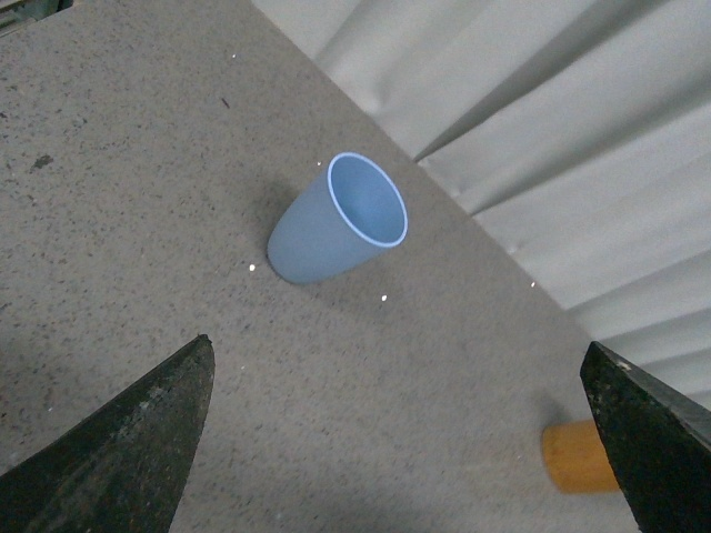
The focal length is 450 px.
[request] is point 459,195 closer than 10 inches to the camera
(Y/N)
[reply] N
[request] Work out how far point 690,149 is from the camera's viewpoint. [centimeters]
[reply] 51.5 centimeters or so.
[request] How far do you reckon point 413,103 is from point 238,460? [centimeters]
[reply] My estimate is 45.8 centimeters.
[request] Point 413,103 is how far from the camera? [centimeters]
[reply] 56.0 centimeters, roughly.
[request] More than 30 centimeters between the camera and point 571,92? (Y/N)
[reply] Y
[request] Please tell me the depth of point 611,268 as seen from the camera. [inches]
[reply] Point 611,268 sits about 26.5 inches away.
